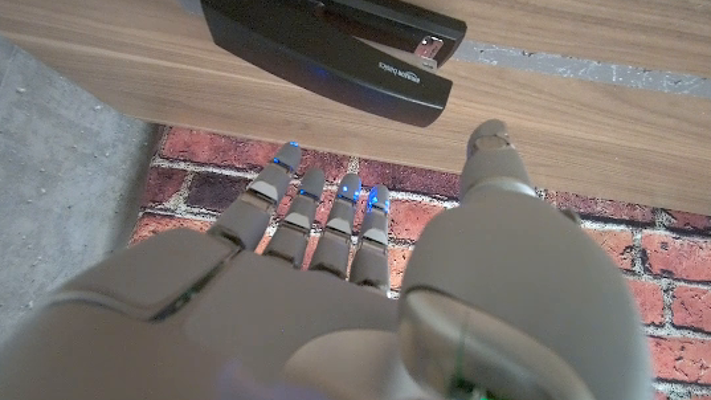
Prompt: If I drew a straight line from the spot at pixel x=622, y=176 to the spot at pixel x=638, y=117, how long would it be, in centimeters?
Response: approx. 16.0 centimeters

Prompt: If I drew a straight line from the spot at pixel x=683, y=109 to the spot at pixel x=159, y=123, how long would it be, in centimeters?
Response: approx. 58.1 centimeters

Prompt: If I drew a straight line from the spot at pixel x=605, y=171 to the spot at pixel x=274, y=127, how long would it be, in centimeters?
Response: approx. 41.3 centimeters

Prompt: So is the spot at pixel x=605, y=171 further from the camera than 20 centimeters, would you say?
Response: yes

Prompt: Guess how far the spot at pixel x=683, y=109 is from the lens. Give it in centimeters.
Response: approx. 22.8 centimeters

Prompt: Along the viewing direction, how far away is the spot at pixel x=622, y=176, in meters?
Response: approx. 0.367 meters

